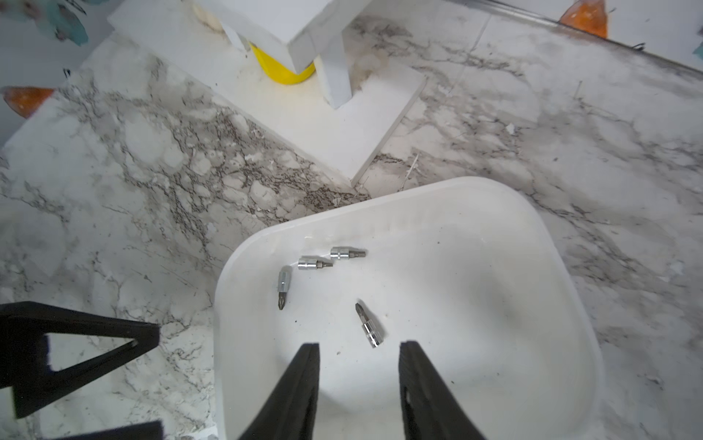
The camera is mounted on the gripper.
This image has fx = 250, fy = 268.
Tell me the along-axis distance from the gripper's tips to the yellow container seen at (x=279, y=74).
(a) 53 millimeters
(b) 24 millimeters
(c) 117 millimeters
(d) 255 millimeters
d
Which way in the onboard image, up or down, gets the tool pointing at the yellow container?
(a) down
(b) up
b
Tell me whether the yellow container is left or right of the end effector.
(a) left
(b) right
a
